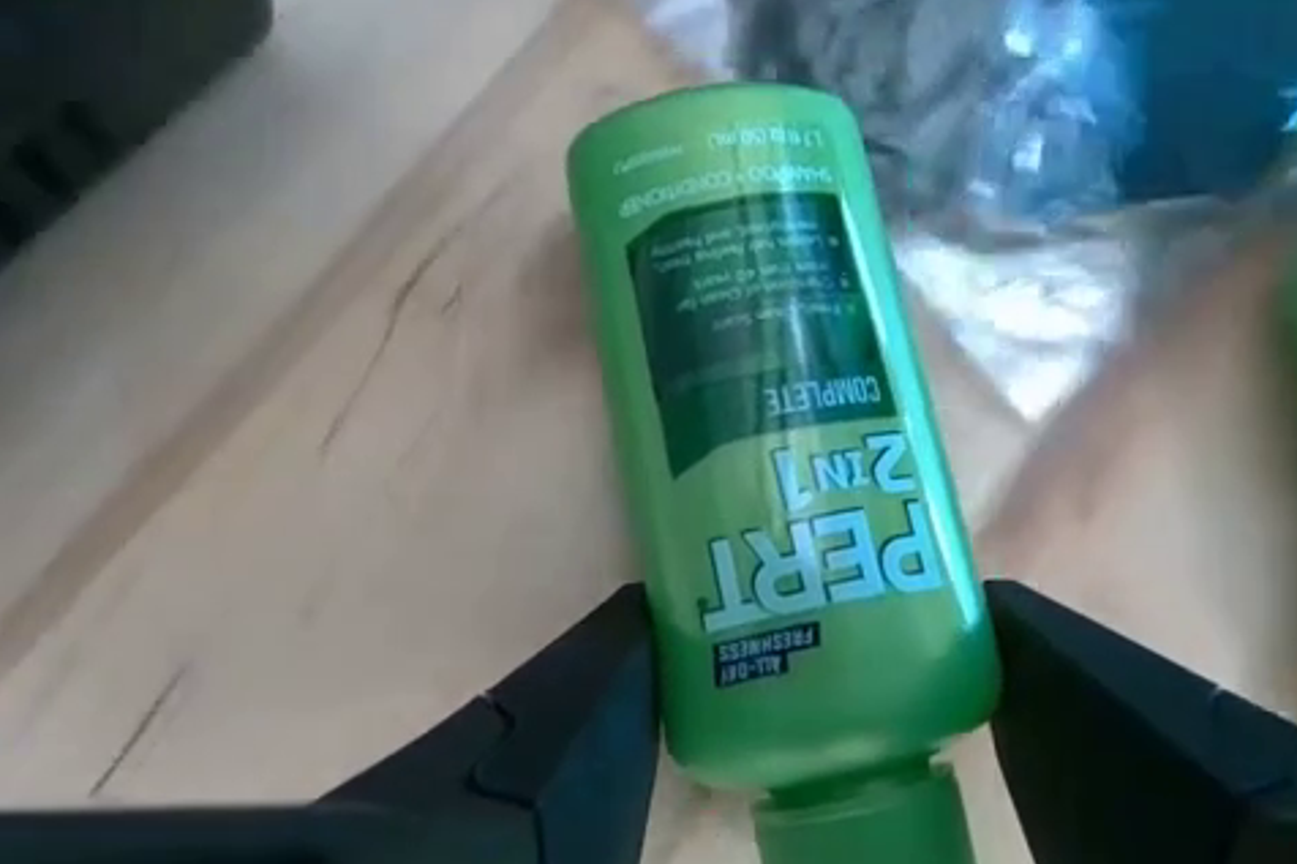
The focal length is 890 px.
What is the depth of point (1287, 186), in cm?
14.3
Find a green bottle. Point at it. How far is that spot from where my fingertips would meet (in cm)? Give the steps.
Where the fingertips would meet: at (836, 611), depth ~ 10.9 cm
Green bottle: at (807, 568), depth ~ 9.1 cm
Forward = object depth - fingertip depth = 9.1 - 10.9 = -1.8 cm
Right of the fingertips ~ -0.5 cm
Down from the fingertips ~ -0.7 cm
Distance = sqrt(forward**2 + right**2 + down**2) = sqrt((-1.8)**2 + (-0.5)**2 + (-0.7)**2) = 2.0 cm
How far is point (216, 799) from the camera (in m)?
0.106
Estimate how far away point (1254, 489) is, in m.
0.133
